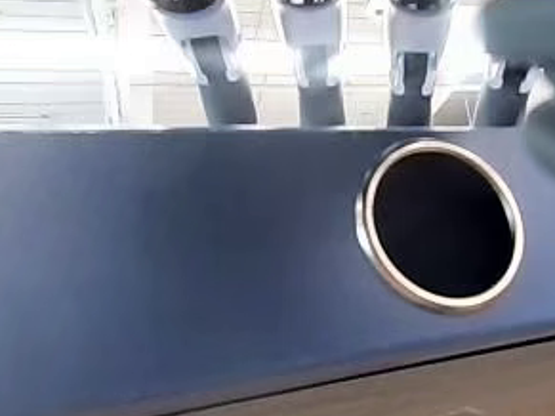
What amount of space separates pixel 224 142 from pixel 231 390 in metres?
0.046

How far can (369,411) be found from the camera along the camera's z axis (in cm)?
13.8

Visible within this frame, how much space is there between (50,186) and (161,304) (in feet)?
0.087

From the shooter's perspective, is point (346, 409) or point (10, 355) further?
point (346, 409)

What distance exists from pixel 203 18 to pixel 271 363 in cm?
7.3

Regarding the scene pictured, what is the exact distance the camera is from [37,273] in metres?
0.098

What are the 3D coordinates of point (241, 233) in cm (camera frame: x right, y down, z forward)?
(-0.6, 0.5, 10.9)

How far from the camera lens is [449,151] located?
0.396 ft

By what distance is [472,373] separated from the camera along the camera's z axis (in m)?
0.148

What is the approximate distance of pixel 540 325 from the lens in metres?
0.114

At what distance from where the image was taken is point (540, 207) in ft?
0.414

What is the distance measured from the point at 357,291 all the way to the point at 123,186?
0.045 meters

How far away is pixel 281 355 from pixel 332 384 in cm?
3.2

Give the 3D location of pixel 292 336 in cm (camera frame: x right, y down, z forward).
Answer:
(0.3, 2.3, 10.2)

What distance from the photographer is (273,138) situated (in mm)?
118

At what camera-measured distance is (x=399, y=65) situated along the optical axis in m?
0.165

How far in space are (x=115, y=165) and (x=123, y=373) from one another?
36 millimetres

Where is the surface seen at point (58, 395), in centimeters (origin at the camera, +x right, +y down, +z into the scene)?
(-3.3, 2.9, 9.2)

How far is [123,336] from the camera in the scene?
3.82 inches
